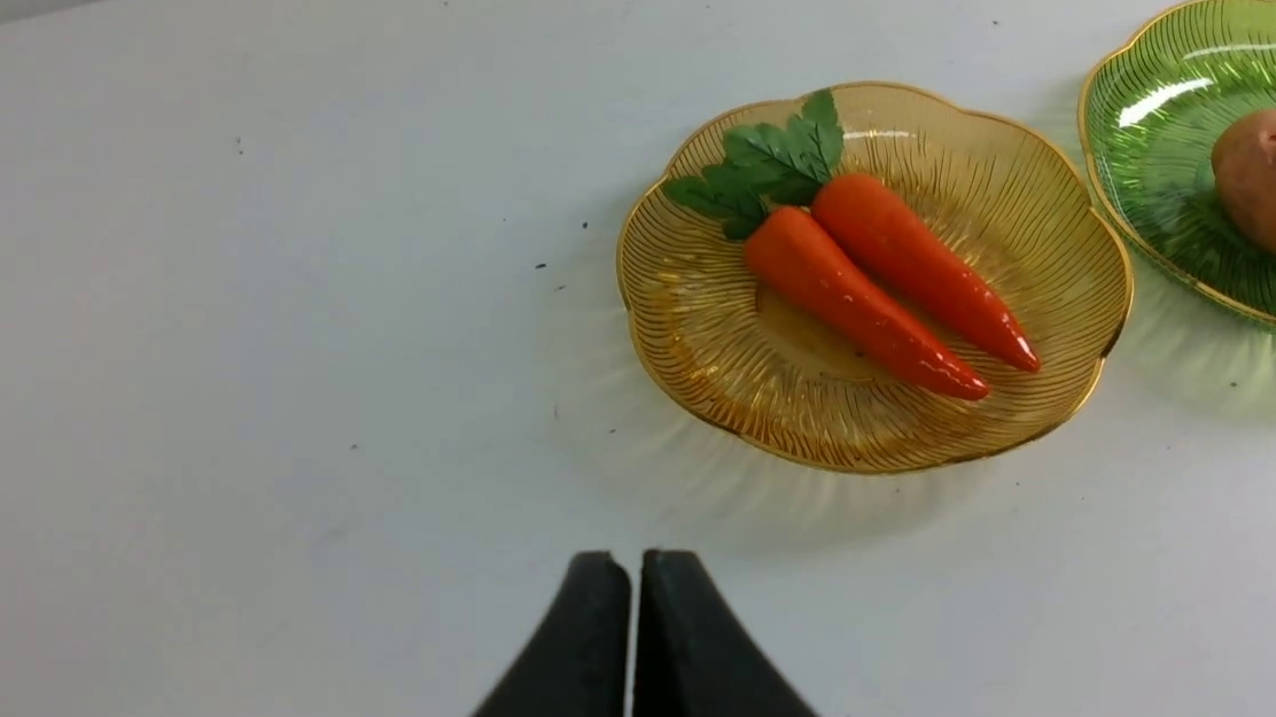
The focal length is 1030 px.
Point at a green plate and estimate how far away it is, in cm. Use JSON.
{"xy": [1229, 56], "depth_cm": 58.4}
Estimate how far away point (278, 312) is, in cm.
57.0
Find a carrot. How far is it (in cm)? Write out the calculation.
Position in the image: (872, 223)
Edges: (829, 181), (1014, 366)
Apparent span = √((1014 - 829)² + (366 - 181)²) = 262 px
True span ≈ 12.3 cm
Distance from the camera = focal length · true span / apparent span = 1030 · 12.3 / 262 = 48.4 cm
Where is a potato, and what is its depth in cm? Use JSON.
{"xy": [1275, 154], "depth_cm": 49.3}
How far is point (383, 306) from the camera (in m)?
0.565
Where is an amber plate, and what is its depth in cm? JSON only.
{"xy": [745, 360], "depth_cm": 51.1}
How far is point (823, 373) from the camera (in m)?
0.510
